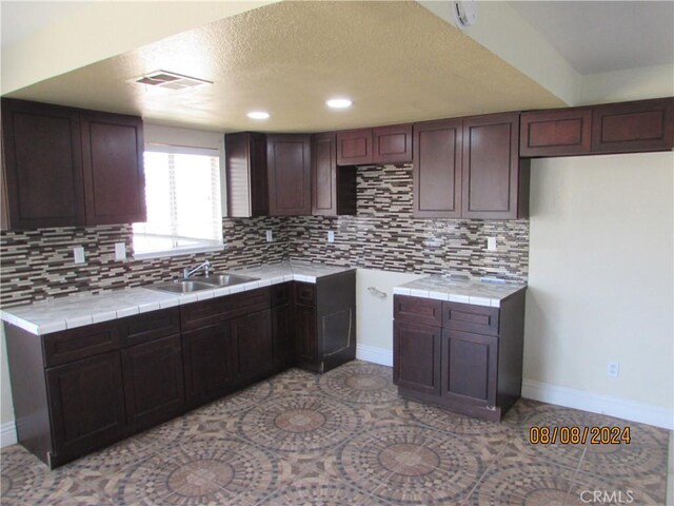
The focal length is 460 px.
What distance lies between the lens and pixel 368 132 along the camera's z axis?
3939 millimetres

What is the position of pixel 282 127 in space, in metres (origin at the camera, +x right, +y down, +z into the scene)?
(-0.46, -1.06, 3.90)

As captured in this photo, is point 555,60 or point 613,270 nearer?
point 555,60

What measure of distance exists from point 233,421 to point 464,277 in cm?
211

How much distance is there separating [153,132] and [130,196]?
0.71 metres

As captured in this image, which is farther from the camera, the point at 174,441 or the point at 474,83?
the point at 174,441

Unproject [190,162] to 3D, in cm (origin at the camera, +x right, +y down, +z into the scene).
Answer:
(-129, -79, 408)

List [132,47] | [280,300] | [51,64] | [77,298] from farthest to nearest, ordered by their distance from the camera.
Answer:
[280,300] > [77,298] > [51,64] > [132,47]

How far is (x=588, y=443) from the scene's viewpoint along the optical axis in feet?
9.70

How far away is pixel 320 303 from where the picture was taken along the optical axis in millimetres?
4090

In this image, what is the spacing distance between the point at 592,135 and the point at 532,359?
66.7 inches

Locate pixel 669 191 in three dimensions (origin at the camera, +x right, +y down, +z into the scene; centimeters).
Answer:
(213, -40, 297)

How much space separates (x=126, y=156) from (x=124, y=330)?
121cm

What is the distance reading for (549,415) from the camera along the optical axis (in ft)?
10.8

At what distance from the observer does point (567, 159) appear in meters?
3.29

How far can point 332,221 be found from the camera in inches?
182

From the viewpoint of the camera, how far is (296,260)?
194 inches

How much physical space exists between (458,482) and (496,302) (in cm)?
115

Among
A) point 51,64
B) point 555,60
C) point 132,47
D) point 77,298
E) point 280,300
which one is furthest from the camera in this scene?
point 280,300

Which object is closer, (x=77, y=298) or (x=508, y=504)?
(x=508, y=504)

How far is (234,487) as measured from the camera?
253 centimetres

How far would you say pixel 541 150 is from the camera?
313 cm

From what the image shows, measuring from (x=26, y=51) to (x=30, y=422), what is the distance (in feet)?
6.95
